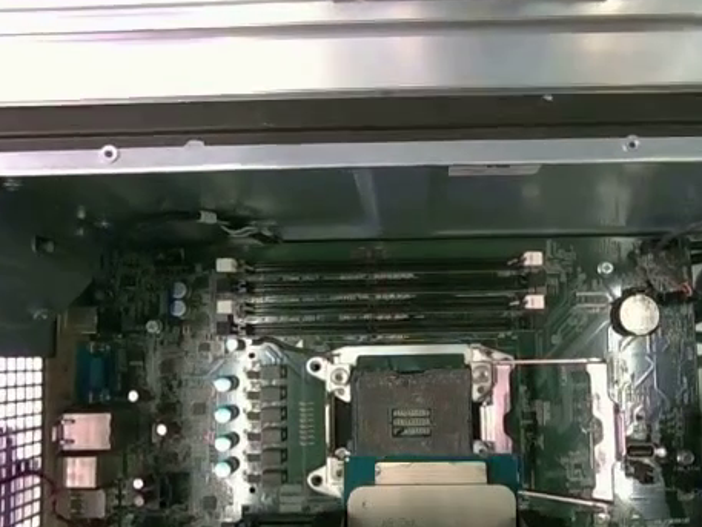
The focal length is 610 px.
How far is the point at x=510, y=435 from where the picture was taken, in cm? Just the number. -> 29.1
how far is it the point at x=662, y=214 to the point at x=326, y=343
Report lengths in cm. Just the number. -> 16.8
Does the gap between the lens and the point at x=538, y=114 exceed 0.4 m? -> no
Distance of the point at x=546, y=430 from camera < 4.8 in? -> no
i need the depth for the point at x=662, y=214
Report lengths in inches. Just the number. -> 10.3
